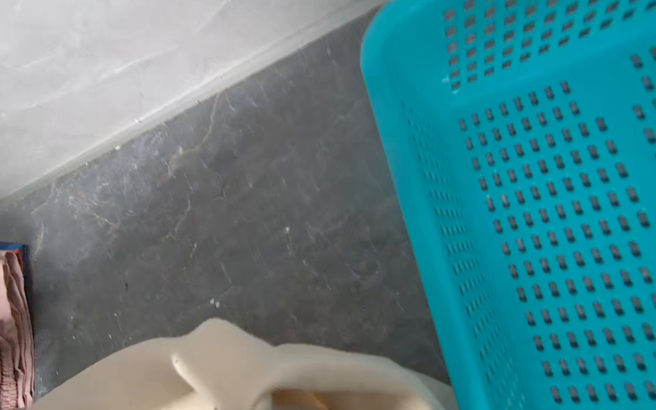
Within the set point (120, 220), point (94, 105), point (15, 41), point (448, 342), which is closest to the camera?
point (448, 342)

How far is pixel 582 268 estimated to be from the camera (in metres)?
0.28

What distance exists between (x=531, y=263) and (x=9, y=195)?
69.2 centimetres

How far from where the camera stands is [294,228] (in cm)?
34.1

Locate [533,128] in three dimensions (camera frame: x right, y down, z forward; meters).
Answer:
(0.136, -0.050, 0.290)

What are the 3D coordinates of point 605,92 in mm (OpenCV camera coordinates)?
(173, -69, 282)

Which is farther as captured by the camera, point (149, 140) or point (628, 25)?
point (149, 140)

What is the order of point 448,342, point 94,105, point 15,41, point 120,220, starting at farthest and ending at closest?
1. point 120,220
2. point 94,105
3. point 15,41
4. point 448,342

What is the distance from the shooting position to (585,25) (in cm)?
26.5

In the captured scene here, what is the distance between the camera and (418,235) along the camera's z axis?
0.685ft

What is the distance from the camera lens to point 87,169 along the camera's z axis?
43.4 centimetres

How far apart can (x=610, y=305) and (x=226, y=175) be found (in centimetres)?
31.0

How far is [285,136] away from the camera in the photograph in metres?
0.35

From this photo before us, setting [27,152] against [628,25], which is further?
[27,152]

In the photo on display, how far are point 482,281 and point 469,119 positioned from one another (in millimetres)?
113

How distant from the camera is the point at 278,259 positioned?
1.123 feet

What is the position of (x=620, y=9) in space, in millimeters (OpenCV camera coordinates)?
(167, -109, 261)

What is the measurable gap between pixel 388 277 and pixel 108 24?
0.32m

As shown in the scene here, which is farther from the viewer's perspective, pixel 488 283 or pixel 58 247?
pixel 58 247

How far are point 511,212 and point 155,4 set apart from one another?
31.6 centimetres

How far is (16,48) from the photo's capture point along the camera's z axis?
0.865 feet

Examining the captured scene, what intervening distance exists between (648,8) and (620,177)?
3.71 inches

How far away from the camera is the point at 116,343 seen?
1.277 ft
